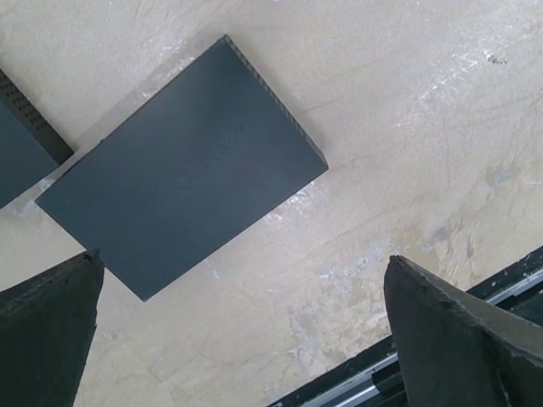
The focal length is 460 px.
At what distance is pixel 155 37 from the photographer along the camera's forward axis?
0.27m

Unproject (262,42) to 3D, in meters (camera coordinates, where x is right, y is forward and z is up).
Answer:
(-0.005, 0.274, 0.097)

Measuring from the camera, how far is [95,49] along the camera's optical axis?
0.901 ft

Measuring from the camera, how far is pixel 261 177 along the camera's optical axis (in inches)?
11.20

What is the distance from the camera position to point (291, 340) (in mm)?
370

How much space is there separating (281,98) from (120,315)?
207mm

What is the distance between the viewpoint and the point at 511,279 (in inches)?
13.94

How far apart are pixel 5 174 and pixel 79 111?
5.9cm

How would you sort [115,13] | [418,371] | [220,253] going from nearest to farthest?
[418,371], [115,13], [220,253]

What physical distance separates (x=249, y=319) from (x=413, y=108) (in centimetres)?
19.7

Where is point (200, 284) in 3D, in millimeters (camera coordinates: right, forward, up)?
(-53, 346, -60)

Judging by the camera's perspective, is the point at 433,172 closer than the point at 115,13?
No

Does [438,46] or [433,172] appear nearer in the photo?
[438,46]

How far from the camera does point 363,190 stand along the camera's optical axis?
316 millimetres

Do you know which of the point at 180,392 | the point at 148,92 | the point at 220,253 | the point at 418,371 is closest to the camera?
the point at 418,371

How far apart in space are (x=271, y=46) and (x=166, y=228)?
5.18 inches

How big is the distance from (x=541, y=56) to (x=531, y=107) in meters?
0.03

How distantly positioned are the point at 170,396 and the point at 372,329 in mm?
179

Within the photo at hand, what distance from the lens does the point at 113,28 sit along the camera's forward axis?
0.27m

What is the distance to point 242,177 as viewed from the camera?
284mm

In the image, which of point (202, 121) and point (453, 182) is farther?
point (453, 182)

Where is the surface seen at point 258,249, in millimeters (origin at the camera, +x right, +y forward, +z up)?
(-9, 335, -33)

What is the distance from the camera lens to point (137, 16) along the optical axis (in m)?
0.27
